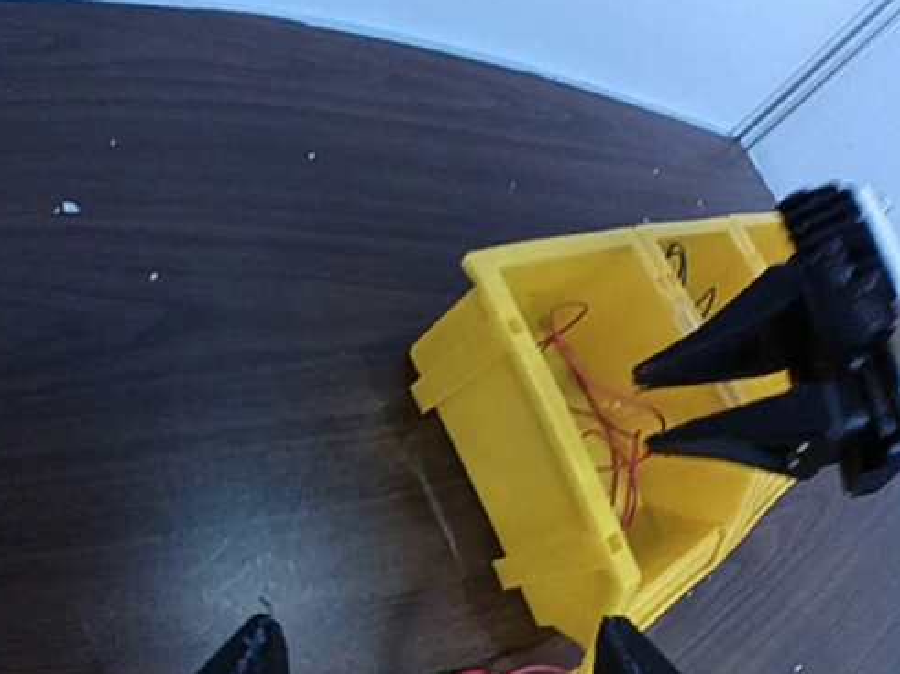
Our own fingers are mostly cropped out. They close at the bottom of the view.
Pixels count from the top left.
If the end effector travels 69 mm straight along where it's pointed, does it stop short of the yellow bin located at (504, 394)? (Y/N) Y.
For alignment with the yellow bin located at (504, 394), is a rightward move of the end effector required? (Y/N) Y.
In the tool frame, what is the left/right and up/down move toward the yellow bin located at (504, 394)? Right: 26 mm; down: 37 mm.
